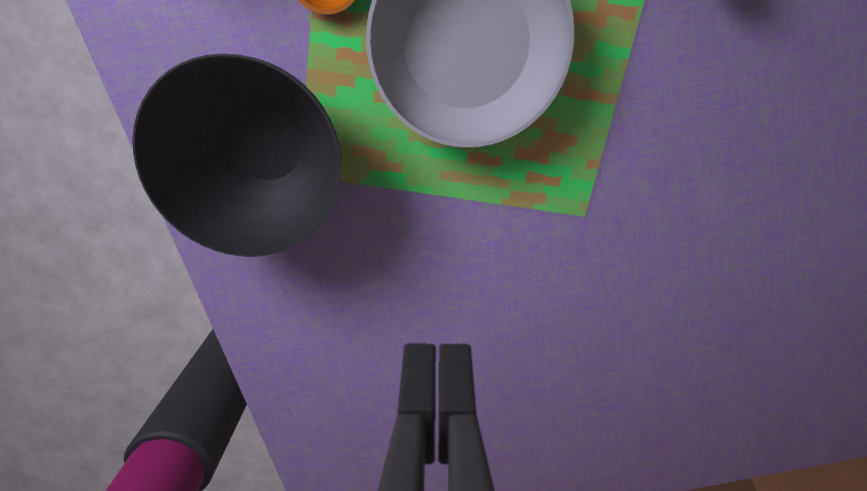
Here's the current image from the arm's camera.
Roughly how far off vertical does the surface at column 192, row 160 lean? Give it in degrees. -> 40
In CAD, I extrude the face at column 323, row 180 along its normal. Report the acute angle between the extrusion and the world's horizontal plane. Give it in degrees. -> 36
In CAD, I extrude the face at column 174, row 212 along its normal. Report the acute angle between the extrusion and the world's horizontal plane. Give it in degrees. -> 9
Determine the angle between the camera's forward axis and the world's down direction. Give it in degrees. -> 22
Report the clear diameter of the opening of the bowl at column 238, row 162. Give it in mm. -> 142
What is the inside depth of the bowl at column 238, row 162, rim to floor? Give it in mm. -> 67
